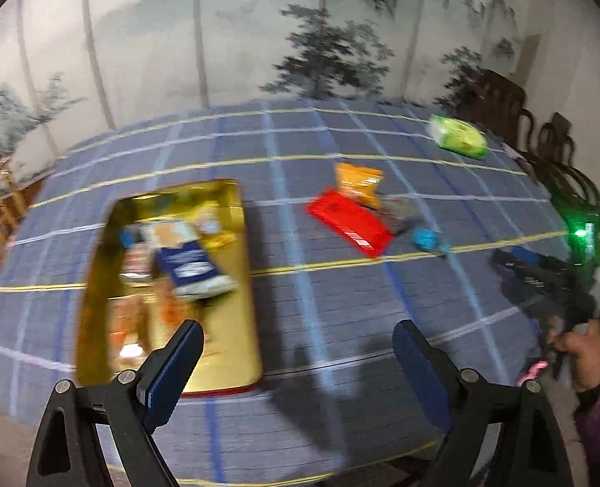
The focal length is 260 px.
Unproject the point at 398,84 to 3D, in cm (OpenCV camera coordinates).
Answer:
(50.4, -82.4, 107.5)

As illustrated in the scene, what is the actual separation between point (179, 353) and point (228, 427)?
0.15 m

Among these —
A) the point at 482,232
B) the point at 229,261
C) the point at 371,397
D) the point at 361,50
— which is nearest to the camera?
the point at 371,397

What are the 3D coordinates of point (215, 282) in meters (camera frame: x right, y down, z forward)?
(-0.082, 0.037, 0.240)

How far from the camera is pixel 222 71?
88.7 centimetres

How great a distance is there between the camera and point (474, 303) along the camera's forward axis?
262 mm

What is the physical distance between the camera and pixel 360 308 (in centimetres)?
25.6

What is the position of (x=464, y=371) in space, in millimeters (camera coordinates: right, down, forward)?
(56, 43, 66)

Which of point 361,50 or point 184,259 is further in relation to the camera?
point 361,50

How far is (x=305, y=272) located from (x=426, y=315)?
0.14 meters

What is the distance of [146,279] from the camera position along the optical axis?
0.782ft

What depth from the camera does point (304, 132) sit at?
485mm

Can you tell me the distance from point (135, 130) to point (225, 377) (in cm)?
62.2

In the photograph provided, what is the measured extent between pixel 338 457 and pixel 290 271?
0.20 m

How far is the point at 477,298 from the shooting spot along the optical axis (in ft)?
0.87

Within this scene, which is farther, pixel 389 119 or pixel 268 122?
pixel 389 119

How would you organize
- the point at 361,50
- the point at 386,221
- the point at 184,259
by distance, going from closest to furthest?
the point at 184,259
the point at 386,221
the point at 361,50

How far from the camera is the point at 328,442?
0.560ft

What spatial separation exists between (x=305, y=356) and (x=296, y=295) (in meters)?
0.07

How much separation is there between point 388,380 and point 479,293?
0.575 ft

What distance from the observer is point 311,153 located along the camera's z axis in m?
0.43

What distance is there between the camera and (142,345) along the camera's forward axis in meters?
0.20

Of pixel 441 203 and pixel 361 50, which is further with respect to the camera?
pixel 361 50
